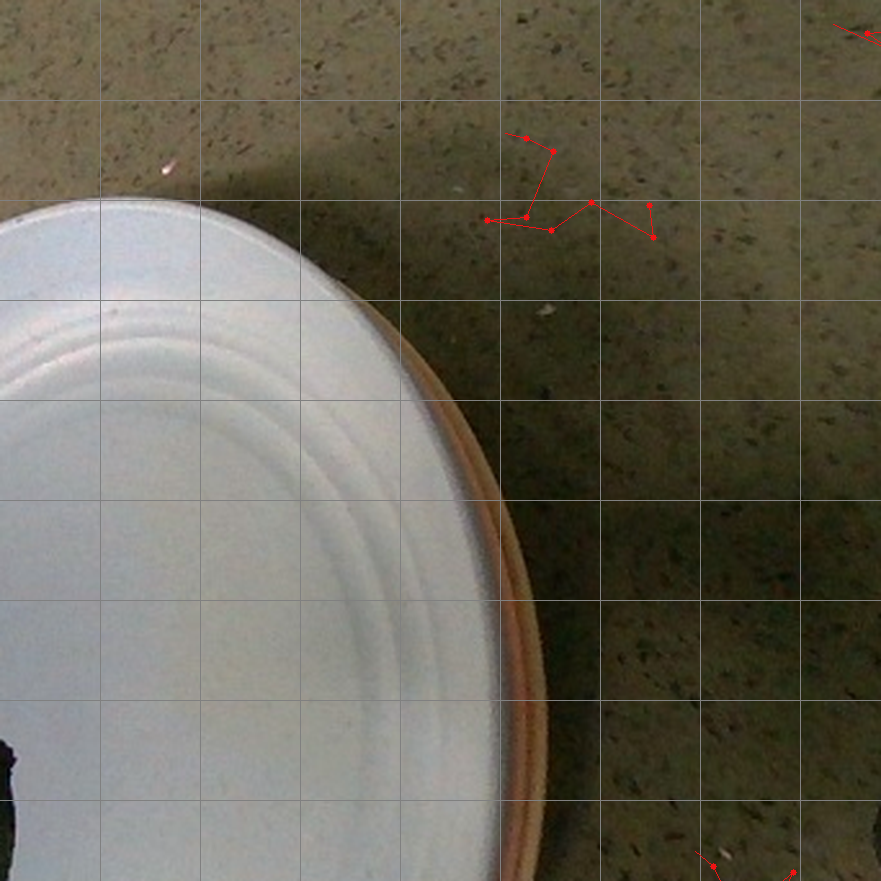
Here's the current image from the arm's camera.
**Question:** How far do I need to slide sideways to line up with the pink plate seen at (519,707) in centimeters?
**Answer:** right: 1.9

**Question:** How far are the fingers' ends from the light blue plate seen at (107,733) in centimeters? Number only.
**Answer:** 13.7

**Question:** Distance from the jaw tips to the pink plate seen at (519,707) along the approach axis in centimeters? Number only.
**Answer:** 5.5

